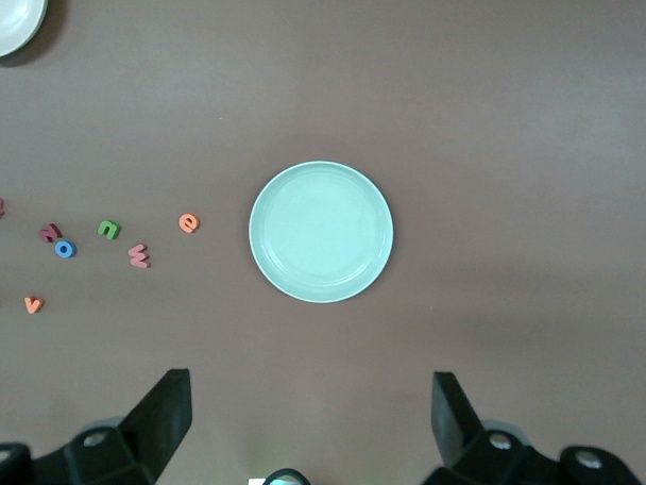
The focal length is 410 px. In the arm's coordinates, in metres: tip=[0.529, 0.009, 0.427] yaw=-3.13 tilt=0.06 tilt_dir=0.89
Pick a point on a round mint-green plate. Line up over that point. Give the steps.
Round mint-green plate: pixel (320, 216)
Spot straight below the gripper: (343, 224)
Gap right in the image ≈ -0.033 m
Gap up in the image ≈ 0.012 m
Image right, in the arm's axes = (cos(yaw), sin(yaw)) = (cos(-3.13), sin(-3.13)) = (-1.000, -0.012)
Image up, in the arm's axes = (-sin(yaw), cos(yaw)) = (0.012, -1.000)
Move = gap right · image right + gap up · image up = -0.033 · (-1.000, -0.012) + 0.012 · (0.012, -1.000) = (0.033, -0.012) m
Target = tip + move = (0.529, 0.009) + (0.033, -0.012) = (0.562, -0.003) m
Length of the move = √(0.033² + (-0.012)²) = 0.035 m
Already lined up (within 0.02 m)? 0.035 ≥ 0.02, so no
